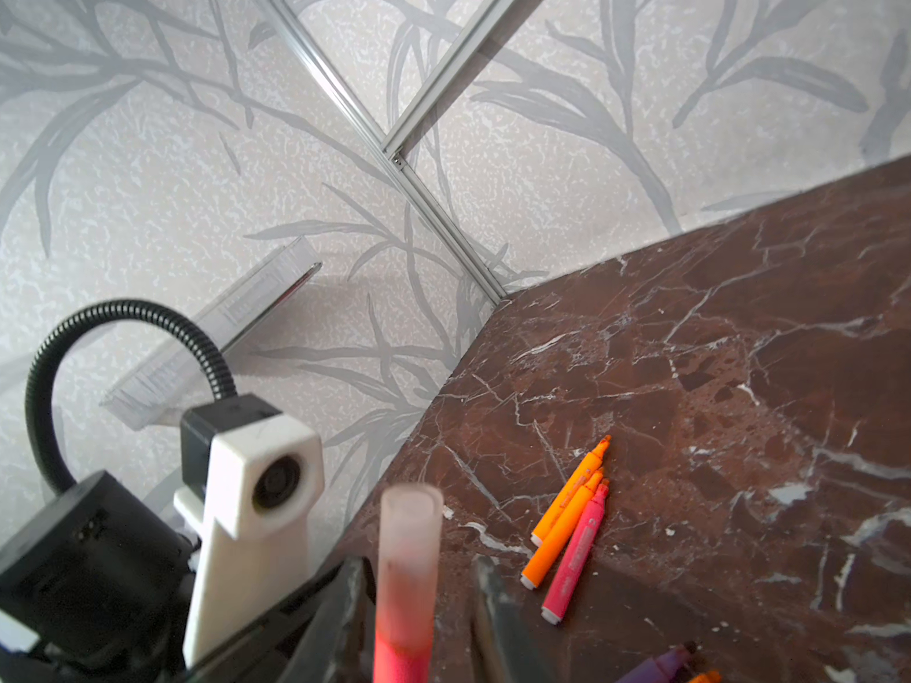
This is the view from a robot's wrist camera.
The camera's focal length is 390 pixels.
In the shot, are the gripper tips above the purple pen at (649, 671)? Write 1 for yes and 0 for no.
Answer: 1
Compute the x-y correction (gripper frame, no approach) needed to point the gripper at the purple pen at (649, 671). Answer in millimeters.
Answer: right 147; down 185
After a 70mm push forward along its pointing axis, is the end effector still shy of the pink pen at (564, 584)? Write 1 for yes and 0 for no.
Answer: 1
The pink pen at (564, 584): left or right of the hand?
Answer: right
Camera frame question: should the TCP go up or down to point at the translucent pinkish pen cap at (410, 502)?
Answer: up
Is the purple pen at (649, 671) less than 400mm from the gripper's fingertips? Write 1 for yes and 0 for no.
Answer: 1
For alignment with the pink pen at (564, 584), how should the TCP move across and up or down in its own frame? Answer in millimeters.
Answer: right 124; down 211
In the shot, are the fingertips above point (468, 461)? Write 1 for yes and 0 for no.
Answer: 0
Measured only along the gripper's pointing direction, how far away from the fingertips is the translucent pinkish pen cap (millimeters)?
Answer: 5
